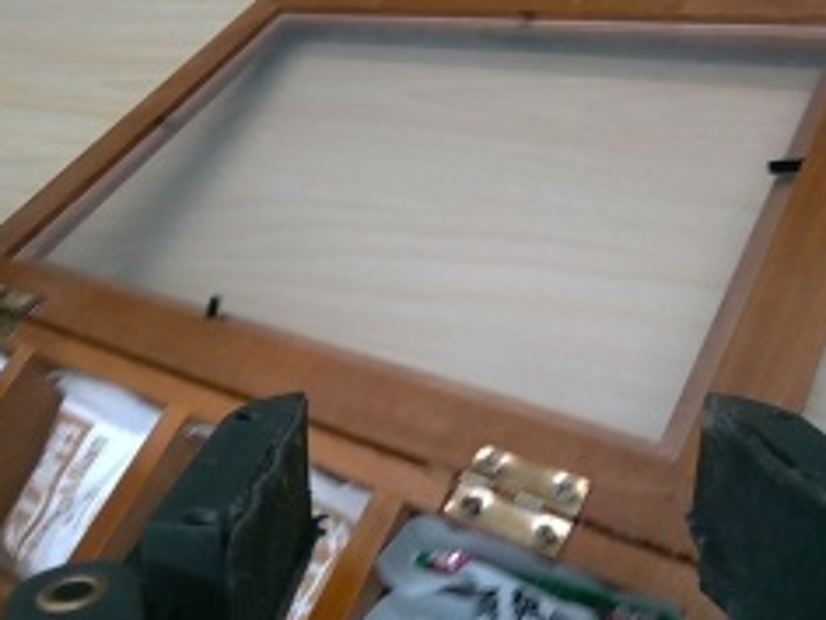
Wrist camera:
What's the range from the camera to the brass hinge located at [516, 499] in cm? around 14.5 cm
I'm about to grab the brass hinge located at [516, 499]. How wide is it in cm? around 1.5 cm
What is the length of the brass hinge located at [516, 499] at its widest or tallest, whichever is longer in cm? around 2.4 cm
